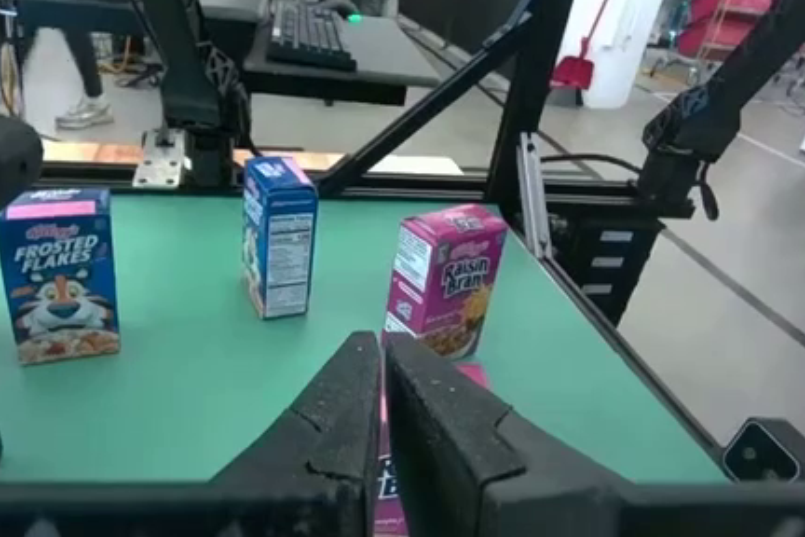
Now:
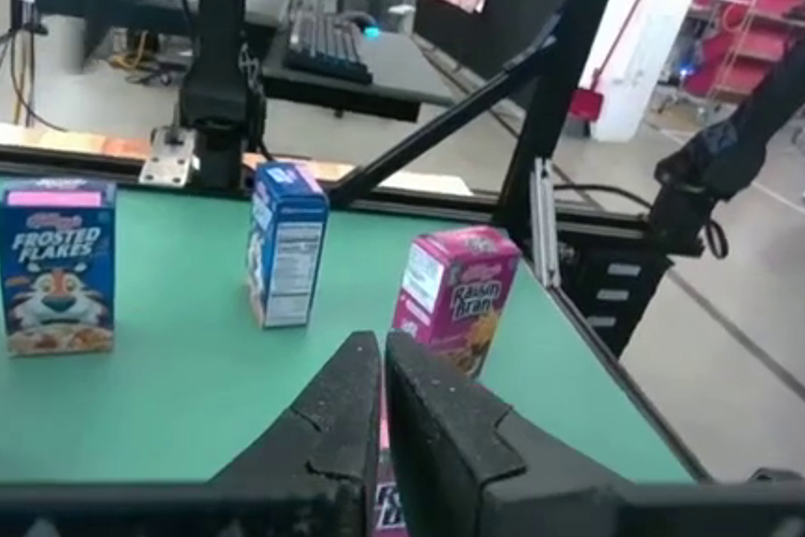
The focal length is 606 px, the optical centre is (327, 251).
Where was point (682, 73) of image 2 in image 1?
[672, 34]
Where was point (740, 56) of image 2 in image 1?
[729, 13]
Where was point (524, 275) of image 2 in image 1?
[515, 248]
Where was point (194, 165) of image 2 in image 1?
[186, 165]
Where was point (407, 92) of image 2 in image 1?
[392, 76]
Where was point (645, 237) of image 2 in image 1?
[635, 203]
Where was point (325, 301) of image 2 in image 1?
[321, 288]
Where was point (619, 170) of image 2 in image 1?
[612, 137]
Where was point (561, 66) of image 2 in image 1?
[538, 40]
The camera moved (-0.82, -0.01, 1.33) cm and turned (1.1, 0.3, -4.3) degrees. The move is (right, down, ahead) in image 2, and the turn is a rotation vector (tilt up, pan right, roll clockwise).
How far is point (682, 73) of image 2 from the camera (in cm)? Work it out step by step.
Same point in image 1: (672, 34)
Lens distortion: small
With the camera's turn undone = (672, 34) rotated by (-1.1, -0.3, 4.3) degrees = (680, 74)
Shift in x = 680 - 682 = -2 px, too small to triangulate
Estimated depth ≈ 508.5 cm
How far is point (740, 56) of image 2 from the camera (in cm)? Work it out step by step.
Same point in image 1: (729, 13)
Lens distortion: small
With the camera's turn undone = (729, 13) rotated by (-1.1, -0.3, 4.3) degrees = (738, 57)
Shift in x = 738 - 740 = -2 px, too small to triangulate
Estimated depth ≈ 479.3 cm
